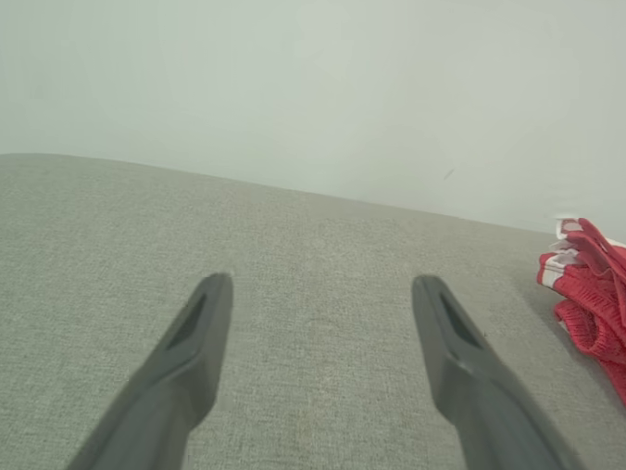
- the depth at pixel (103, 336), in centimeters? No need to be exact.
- 25 cm or so.
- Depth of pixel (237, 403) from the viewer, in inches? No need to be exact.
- Estimated at 9 in.
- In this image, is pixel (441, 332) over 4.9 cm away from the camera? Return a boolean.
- True
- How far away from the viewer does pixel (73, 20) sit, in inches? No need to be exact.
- Around 24 in.
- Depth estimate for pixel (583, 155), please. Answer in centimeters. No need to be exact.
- The camera is 70 cm from pixel (583, 155).
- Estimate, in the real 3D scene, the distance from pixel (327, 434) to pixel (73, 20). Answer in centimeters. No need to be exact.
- Just about 63 cm.
